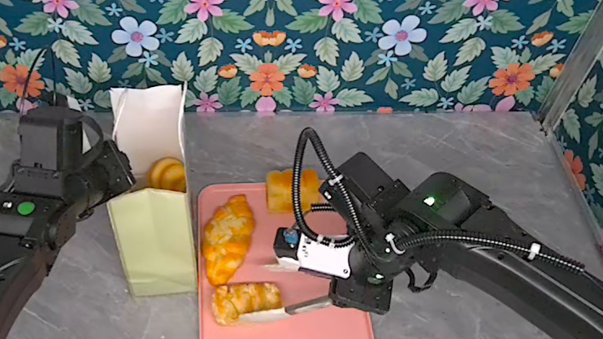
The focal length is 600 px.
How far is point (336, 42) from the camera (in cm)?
113.7
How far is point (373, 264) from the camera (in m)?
0.65
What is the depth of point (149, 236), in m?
0.84
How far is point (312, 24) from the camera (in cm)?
110.4
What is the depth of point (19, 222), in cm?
55.5
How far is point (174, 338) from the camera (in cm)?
93.8
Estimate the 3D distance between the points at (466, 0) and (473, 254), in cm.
69.2
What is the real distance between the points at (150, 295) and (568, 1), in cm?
89.4
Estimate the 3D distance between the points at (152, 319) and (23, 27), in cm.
58.8
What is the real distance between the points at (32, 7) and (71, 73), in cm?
16.1
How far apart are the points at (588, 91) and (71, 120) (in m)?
1.01
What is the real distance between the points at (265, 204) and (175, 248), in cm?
24.1
